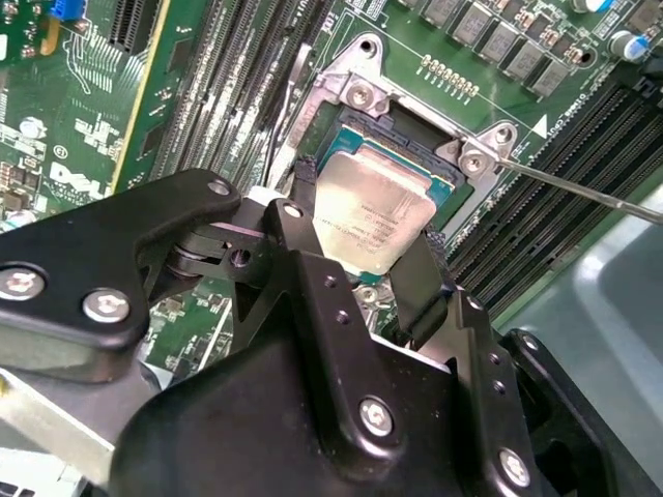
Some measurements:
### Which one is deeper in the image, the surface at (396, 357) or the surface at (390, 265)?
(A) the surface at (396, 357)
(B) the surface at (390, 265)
B

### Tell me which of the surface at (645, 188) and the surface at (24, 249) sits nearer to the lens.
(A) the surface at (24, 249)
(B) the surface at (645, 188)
A

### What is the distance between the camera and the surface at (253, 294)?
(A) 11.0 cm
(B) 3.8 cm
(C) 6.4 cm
A

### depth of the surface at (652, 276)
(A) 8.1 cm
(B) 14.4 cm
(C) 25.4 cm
B

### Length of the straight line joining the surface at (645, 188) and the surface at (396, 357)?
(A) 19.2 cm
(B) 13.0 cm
B

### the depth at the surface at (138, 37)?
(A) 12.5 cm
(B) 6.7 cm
A

